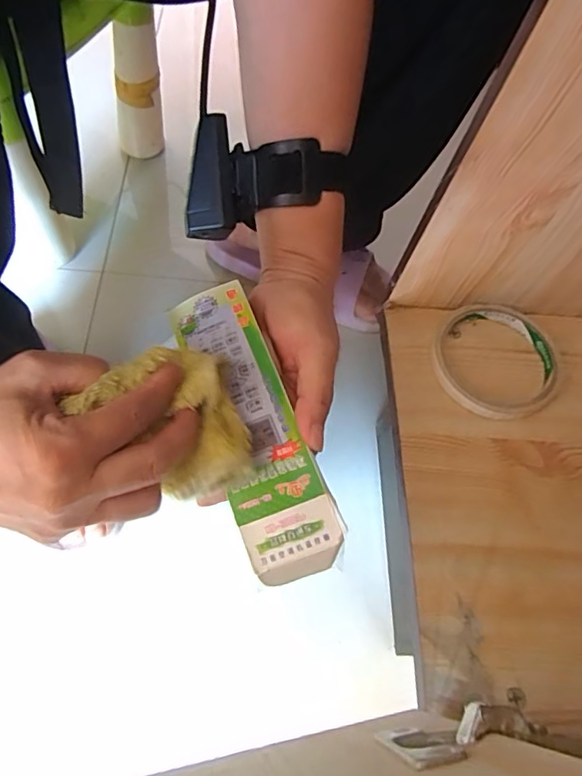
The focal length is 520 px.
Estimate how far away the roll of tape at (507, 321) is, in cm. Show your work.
Endpoints: (433, 362), (557, 362)
Physical span ≈ 8.9 cm
Apparent span = 557 - 433 = 124 px
Distance from the camera = focal length · physical span / apparent span = 520 · 8.9 / 124 = 37.3 cm
